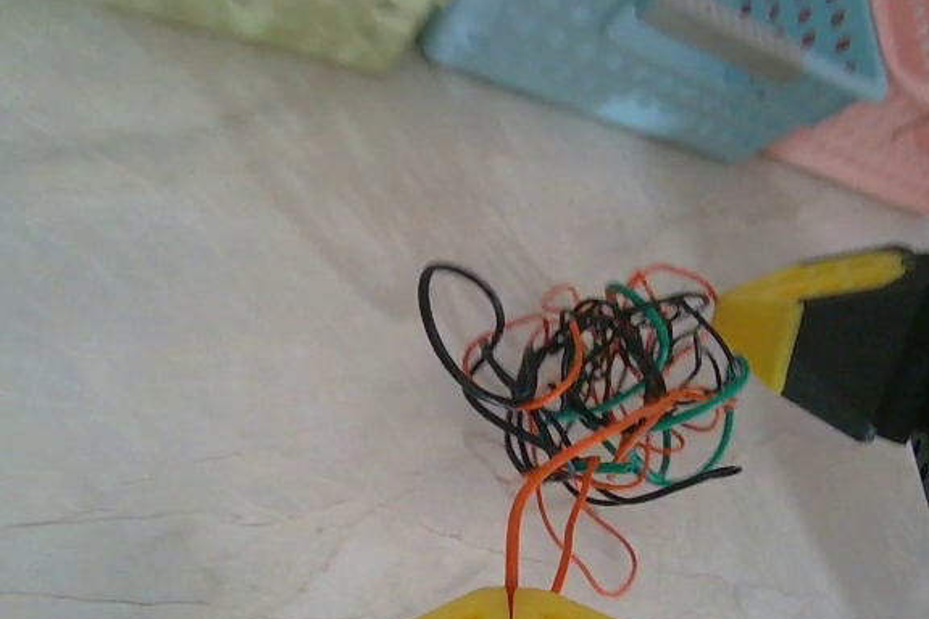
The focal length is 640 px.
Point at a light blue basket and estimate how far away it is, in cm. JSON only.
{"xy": [718, 76], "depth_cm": 27.1}
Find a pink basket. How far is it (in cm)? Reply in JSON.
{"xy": [887, 150], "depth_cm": 36.0}
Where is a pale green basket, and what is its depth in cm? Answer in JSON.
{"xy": [363, 33], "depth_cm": 22.7}
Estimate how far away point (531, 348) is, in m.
0.257
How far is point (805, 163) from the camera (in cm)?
37.8
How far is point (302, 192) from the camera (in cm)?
22.7
